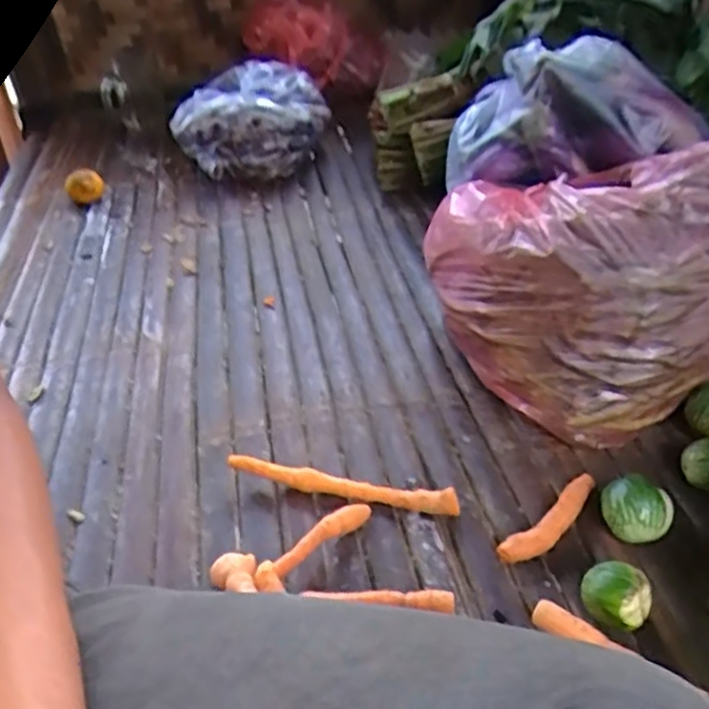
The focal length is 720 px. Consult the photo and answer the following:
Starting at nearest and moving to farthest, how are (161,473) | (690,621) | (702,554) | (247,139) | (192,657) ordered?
(192,657) → (690,621) → (702,554) → (161,473) → (247,139)

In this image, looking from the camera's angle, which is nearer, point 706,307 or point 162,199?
point 706,307

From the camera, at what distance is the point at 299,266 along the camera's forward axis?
2.738 feet

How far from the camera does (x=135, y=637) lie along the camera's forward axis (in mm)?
292

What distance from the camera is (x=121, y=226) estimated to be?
3.095 ft

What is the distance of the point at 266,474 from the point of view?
54.9 cm

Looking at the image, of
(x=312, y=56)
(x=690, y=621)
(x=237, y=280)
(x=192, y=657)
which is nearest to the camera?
(x=192, y=657)

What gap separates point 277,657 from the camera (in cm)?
27.1

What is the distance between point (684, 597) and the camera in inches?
17.92

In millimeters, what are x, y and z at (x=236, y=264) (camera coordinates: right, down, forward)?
(-138, -106, 844)

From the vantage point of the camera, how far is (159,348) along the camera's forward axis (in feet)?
2.322

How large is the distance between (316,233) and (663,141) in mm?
416

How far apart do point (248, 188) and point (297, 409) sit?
1.580 feet

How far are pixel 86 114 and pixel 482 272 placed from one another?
952 mm

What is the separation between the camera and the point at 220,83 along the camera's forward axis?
1.120m

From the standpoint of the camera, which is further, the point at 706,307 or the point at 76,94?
the point at 76,94

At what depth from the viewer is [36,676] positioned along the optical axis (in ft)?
0.781

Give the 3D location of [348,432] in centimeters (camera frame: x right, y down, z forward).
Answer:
(-0.5, 6.5, 59.8)

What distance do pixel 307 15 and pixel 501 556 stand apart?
1.008m

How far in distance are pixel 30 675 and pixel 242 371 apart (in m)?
0.452

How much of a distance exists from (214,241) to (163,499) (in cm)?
42.3

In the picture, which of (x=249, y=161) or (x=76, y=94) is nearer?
(x=249, y=161)

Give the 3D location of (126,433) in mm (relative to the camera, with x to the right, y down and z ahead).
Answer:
(-195, 67, 615)
